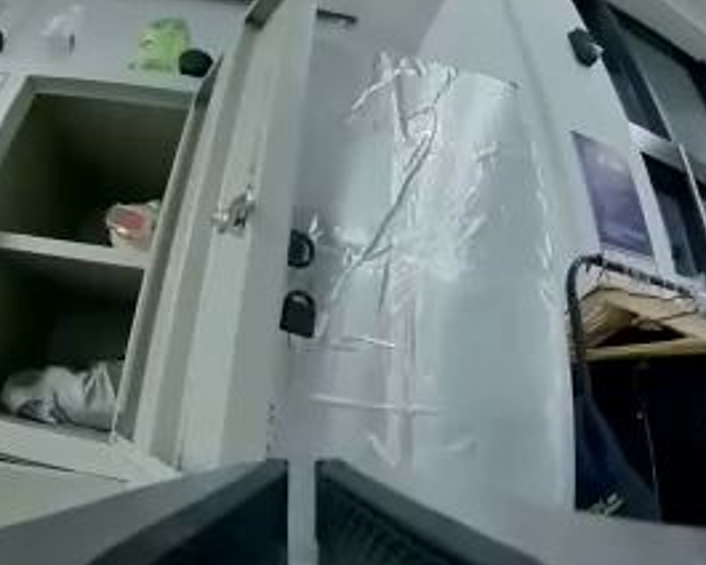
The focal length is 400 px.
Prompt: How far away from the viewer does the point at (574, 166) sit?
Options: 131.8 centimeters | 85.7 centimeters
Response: 131.8 centimeters

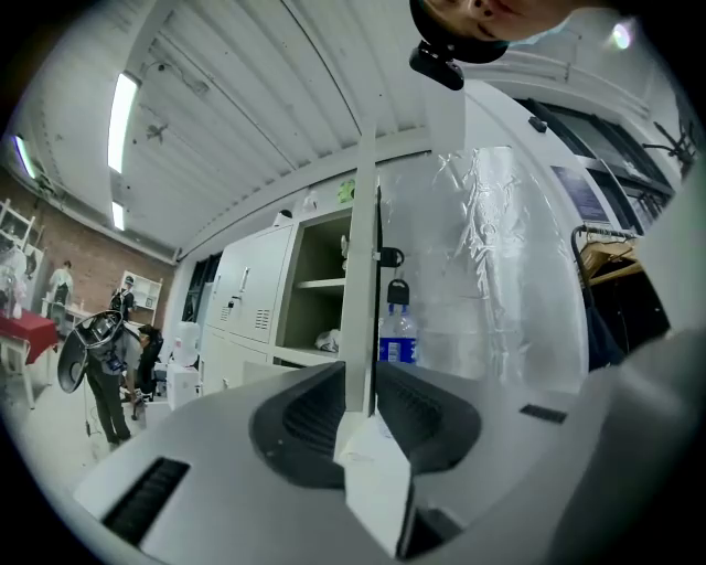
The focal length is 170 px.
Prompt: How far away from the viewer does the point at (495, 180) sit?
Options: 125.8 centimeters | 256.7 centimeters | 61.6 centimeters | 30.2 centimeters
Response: 30.2 centimeters

